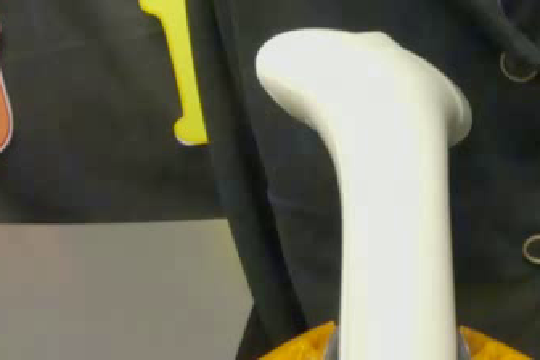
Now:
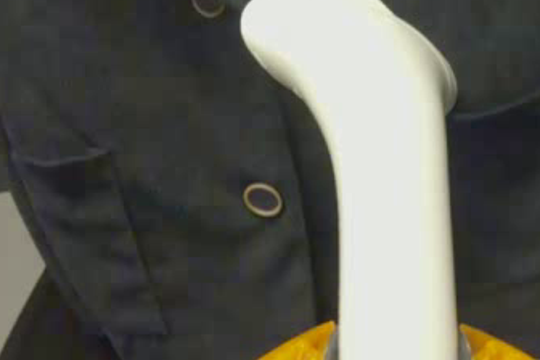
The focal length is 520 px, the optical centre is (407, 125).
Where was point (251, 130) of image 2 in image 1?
[539, 185]
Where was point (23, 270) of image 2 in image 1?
[226, 306]
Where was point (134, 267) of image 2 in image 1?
hidden
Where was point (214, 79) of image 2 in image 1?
[518, 138]
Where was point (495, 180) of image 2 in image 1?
out of view
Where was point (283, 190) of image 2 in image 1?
out of view
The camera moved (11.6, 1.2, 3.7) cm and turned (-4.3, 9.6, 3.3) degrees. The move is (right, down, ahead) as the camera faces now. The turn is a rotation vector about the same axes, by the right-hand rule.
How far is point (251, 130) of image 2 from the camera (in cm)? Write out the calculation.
Same point in image 1: (539, 185)
Lens distortion: too large to triangulate
Depth ≈ 27.2 cm
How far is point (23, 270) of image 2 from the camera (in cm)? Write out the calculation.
Same point in image 1: (226, 306)
Lens distortion: too large to triangulate
Depth ≈ 31.8 cm
